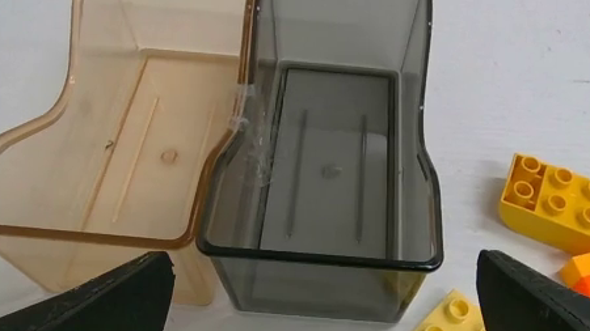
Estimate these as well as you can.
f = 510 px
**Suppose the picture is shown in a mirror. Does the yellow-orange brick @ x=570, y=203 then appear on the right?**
No.

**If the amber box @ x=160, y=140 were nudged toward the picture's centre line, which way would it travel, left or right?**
Right.

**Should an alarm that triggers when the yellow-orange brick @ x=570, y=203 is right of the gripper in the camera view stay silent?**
No.

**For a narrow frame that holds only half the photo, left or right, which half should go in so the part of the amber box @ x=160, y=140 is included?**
Left.

